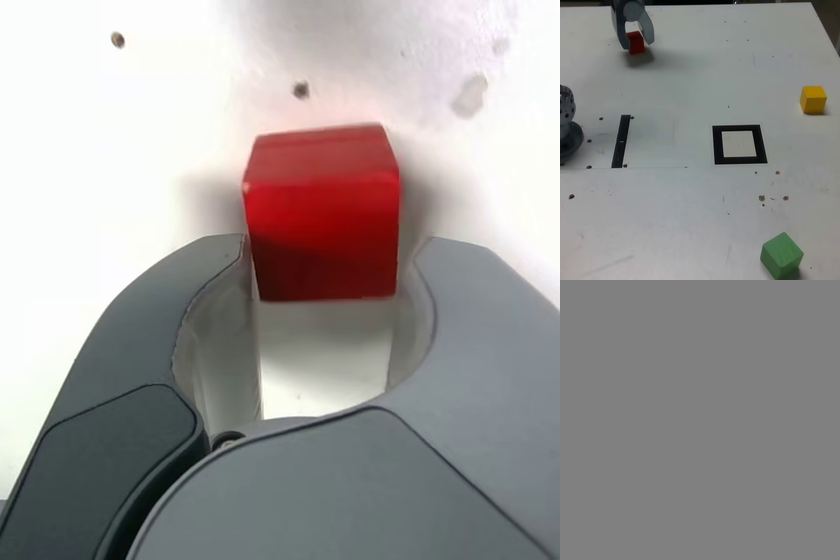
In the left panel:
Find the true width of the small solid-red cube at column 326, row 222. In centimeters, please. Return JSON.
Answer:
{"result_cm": 3.9}
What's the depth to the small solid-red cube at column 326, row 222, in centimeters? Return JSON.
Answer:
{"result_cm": 11.8}
